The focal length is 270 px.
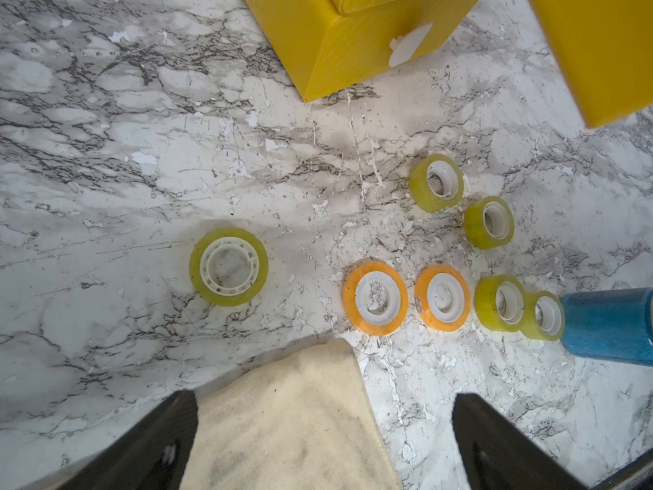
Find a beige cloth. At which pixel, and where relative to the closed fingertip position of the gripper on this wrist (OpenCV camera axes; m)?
(288,423), offset (-0.024, 0.058, 0.083)

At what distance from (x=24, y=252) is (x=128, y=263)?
52 mm

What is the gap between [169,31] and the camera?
0.211 m

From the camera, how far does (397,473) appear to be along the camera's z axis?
0.665 ft

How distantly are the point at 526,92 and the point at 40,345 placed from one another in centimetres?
51.7

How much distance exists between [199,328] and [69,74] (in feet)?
0.590

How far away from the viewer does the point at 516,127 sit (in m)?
0.333

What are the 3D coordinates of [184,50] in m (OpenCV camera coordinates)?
(-0.109, -0.140, 0.212)

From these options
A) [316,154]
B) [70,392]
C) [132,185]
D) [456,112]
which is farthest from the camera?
[456,112]

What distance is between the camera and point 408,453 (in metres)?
0.208

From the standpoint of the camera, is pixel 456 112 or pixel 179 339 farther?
pixel 456 112

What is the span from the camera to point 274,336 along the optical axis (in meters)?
0.193

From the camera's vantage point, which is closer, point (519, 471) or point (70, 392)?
point (519, 471)

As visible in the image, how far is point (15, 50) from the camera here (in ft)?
0.573

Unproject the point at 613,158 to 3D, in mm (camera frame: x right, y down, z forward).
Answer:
(407, -115, 394)

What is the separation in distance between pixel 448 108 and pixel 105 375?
0.364 meters

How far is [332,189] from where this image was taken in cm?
23.2

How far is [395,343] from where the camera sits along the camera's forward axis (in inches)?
8.80
